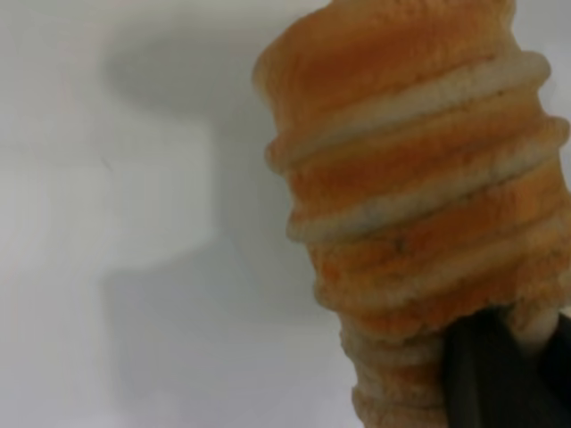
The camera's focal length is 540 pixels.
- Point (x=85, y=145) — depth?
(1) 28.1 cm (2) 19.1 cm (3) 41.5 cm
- 2
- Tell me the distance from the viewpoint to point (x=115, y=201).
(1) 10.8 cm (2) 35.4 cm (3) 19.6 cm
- 3
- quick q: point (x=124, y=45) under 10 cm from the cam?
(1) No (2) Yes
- 1
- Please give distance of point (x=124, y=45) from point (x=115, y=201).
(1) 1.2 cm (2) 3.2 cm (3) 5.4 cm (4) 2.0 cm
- 3
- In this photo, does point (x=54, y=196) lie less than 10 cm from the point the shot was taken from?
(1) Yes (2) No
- 2
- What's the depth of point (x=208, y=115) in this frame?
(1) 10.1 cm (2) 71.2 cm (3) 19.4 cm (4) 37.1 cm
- 3
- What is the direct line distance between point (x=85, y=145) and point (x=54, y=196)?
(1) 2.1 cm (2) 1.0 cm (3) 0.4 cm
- 1
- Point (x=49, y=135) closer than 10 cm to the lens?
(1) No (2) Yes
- 1
